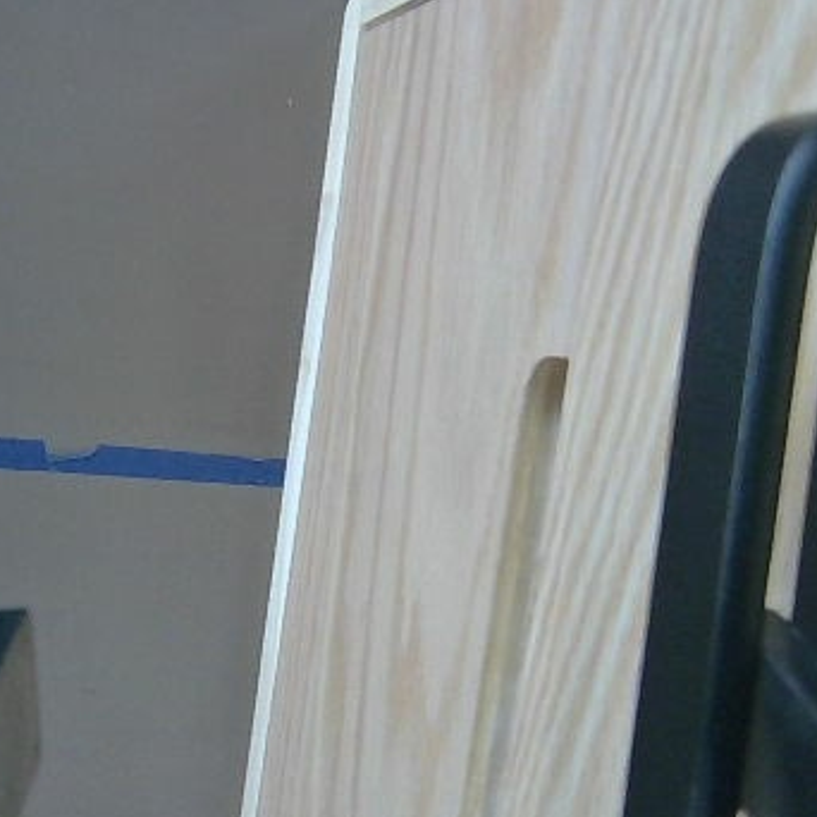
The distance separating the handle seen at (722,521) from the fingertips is 2.1 inches.
